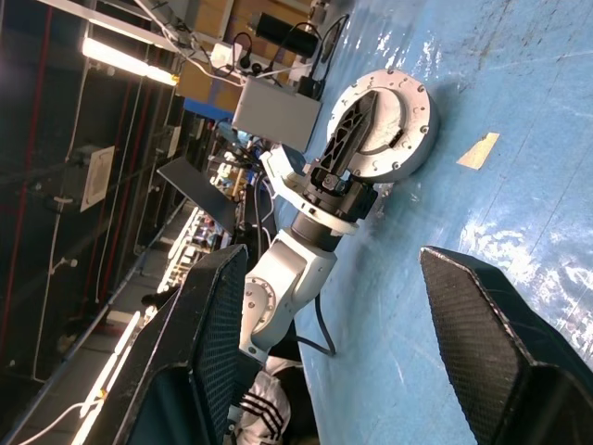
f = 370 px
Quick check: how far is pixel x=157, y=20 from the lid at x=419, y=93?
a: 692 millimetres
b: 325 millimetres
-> a
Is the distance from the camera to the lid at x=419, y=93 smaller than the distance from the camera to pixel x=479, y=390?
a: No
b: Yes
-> a
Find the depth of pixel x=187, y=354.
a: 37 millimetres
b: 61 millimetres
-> b
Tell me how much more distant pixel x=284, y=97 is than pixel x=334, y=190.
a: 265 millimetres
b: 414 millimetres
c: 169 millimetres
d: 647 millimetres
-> b
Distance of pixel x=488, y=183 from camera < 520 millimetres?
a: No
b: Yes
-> b
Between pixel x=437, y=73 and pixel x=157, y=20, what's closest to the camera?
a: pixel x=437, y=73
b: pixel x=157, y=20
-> a
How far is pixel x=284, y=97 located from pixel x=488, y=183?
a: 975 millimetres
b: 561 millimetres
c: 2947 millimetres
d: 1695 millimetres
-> b
